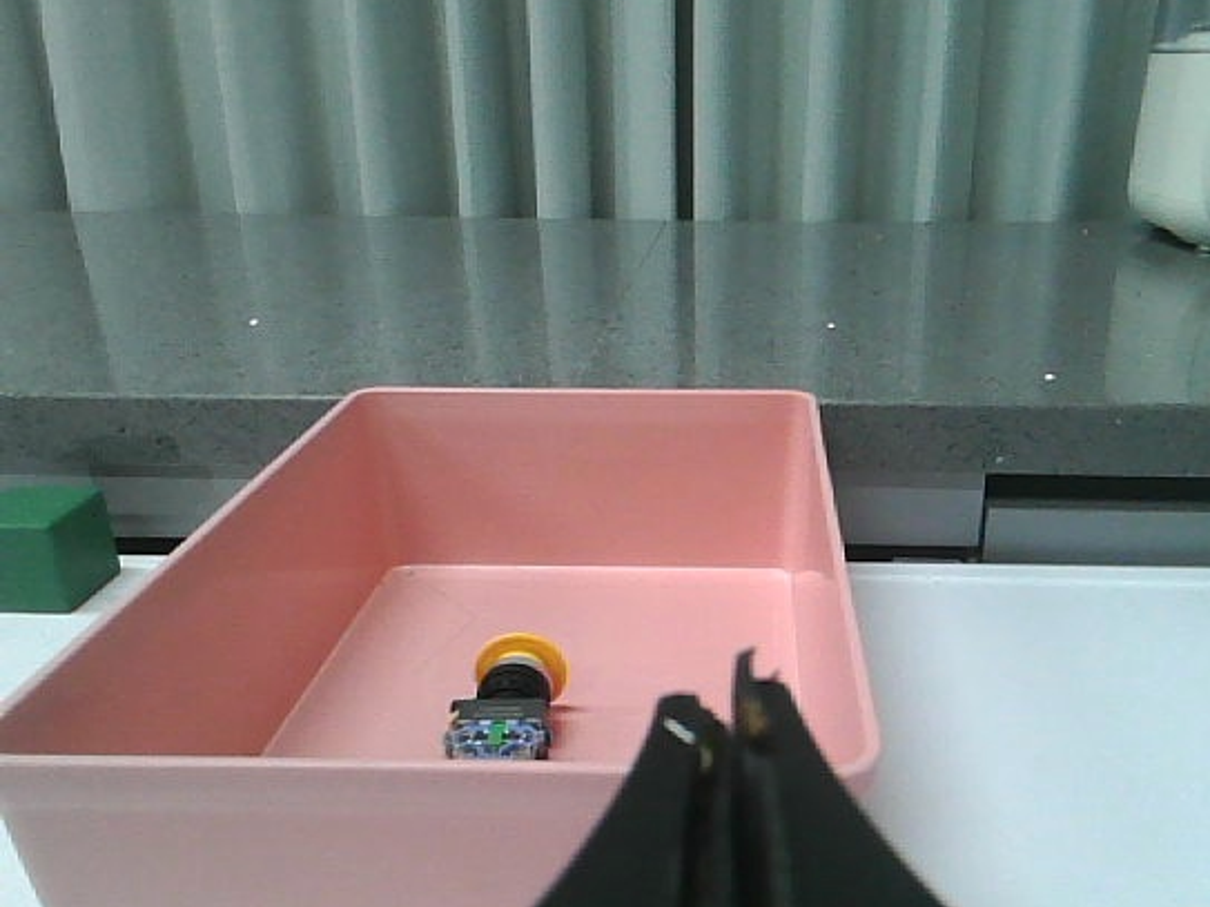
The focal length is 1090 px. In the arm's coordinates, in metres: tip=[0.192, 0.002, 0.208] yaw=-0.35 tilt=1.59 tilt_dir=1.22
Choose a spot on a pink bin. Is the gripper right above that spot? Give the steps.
Pink bin: pixel (134, 790)
Spot straight below the gripper: below the picture
Error right in the picture: about -0.154 m
Error up in the picture: about 0.140 m
Picture right, in the arm's axes = (cos(yaw), sin(yaw)) = (cos(-0.35), sin(-0.35)) = (0.939, -0.343)
Picture up, in the arm's axes = (-sin(yaw), cos(yaw)) = (0.343, 0.939)
Move = error right * picture right + error up * picture up = -0.154 * (0.939, -0.343) + 0.140 * (0.343, 0.939) = (-0.097, 0.184) m
Target = tip + move = (0.192, 0.002) + (-0.097, 0.184) = (0.095, 0.186) m
Distance to move = sqrt((-0.097)^2 + 0.184^2) = 0.208 m
Lined up (within 0.02 m)? 0.208 >= 0.02, so no
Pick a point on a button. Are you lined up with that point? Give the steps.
Button: pixel (511, 703)
Spot straight below the gripper: below the picture
Error right in the picture: about -0.085 m
Error up in the picture: about 0.267 m
Picture right, in the arm's axes = (cos(yaw), sin(yaw)) = (cos(-0.35), sin(-0.35)) = (0.939, -0.343)
Picture up, in the arm's axes = (-sin(yaw), cos(yaw)) = (0.343, 0.939)
Move = error right * picture right + error up * picture up = -0.085 * (0.939, -0.343) + 0.267 * (0.343, 0.939) = (0.012, 0.280) m
Target = tip + move = (0.192, 0.002) + (0.012, 0.280) = (0.204, 0.282) m
Distance to move = sqrt(0.012^2 + 0.280^2) = 0.280 m
Lined up (within 0.02 m)? 0.280 >= 0.02, so no
